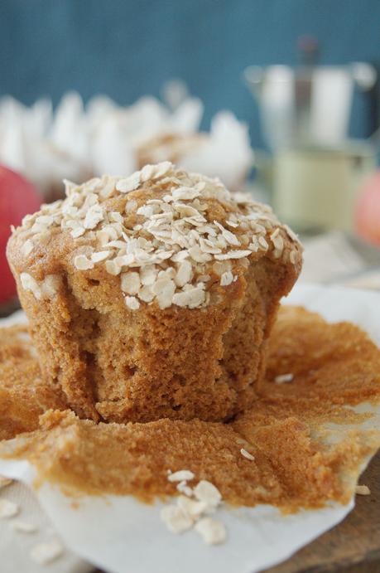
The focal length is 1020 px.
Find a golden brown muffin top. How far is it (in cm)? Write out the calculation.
Position in the image: (152, 235)
Opposite edges: (11, 240), (294, 235)
Apparent size = √((294 - 11)² + (240 - 235)²) = 283 px
Actual size ≈ 7.3 cm
Depth = focal length × actual size / apparent size = 1020 × 7.3 / 283 = 26.3 cm
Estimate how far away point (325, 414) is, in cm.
26.4
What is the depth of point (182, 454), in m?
0.24
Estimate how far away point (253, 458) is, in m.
0.25
